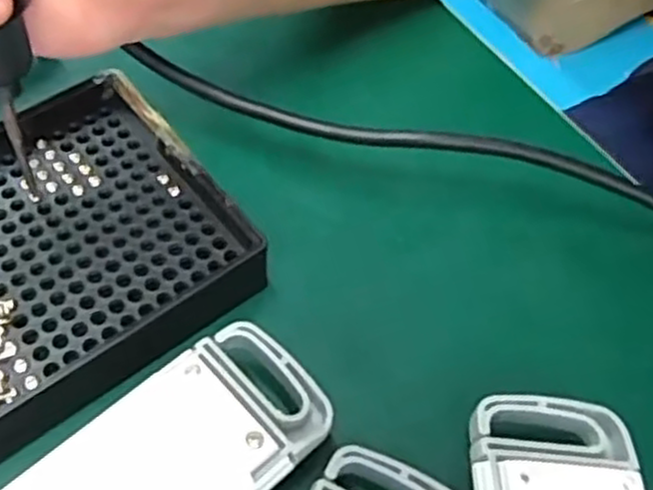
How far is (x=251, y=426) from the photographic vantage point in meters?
0.18

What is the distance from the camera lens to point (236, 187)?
0.25m

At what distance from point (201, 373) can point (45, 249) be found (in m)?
0.07

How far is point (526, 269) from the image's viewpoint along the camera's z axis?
24.6cm

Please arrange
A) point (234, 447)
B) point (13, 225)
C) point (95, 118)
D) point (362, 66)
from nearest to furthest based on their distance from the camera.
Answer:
point (234, 447)
point (13, 225)
point (95, 118)
point (362, 66)

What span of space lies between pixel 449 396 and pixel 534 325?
3.8cm

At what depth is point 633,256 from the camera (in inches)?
9.83

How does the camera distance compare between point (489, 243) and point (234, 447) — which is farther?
point (489, 243)

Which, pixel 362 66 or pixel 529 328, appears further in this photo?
pixel 362 66

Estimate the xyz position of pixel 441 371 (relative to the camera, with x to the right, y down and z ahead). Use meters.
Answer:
(0.033, 0.037, 0.225)

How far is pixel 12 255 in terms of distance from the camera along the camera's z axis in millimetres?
211

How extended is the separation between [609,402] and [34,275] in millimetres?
168

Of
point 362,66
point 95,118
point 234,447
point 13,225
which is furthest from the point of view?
point 362,66

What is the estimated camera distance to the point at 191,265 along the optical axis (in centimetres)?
21.8

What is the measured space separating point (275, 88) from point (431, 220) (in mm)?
79

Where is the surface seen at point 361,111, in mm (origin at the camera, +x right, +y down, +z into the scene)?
(13, -50, 278)

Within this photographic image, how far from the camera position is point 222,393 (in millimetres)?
182

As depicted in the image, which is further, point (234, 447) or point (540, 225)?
point (540, 225)

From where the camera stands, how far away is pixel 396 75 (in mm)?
287

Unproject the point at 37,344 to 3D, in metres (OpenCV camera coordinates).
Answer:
(-0.080, 0.028, 0.198)

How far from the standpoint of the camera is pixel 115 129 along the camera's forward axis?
0.24 metres

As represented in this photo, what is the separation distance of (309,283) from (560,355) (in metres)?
0.08

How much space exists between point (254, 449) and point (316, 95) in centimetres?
14.7
